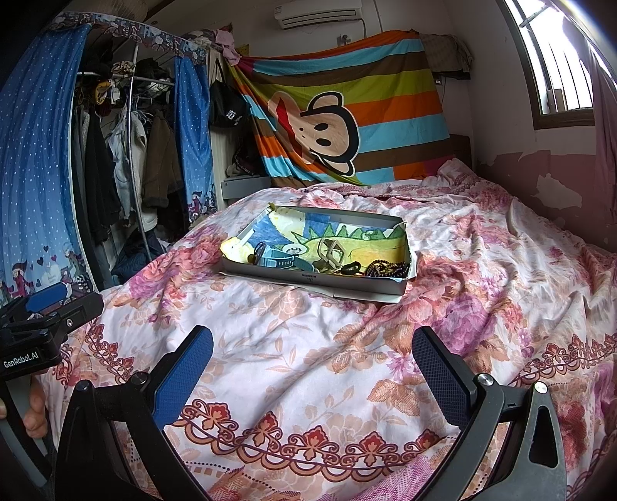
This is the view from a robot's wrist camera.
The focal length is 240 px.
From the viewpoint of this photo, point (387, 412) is 7 in away.
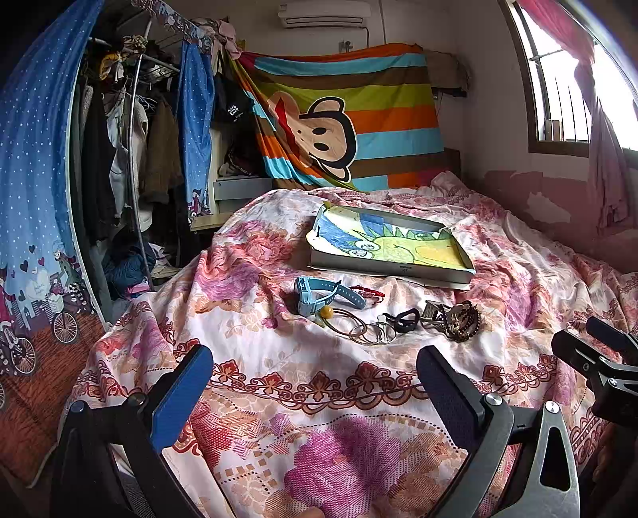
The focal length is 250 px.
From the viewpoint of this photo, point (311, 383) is 9 in away.
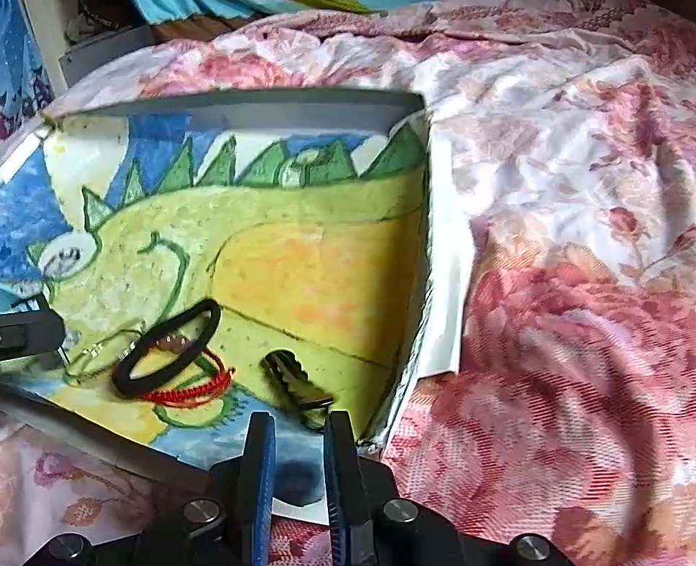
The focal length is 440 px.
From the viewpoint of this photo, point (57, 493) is 6 in away.
